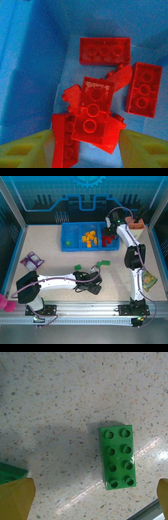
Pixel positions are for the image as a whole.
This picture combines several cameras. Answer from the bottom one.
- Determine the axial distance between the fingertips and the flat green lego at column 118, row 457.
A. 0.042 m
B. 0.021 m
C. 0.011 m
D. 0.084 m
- A
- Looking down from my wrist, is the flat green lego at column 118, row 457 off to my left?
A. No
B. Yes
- A
